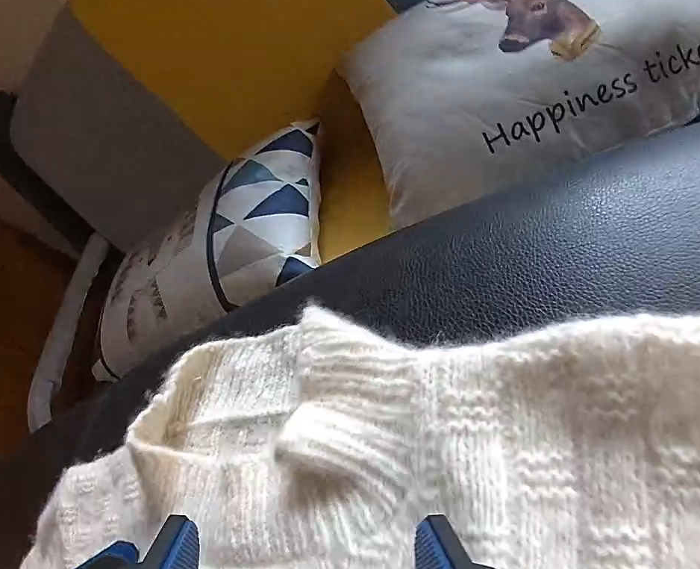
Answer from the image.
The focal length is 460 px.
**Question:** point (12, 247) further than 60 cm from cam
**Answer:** Yes.

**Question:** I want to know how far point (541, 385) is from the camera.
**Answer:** Approximately 11 cm.

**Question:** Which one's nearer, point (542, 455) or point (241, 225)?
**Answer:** Point (542, 455).

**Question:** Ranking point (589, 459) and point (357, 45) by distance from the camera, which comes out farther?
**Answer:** Point (357, 45).

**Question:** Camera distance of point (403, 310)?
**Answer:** Approximately 19 cm.

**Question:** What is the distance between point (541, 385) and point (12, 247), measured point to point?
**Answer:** Approximately 159 cm.

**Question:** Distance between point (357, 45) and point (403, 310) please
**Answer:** Approximately 51 cm.

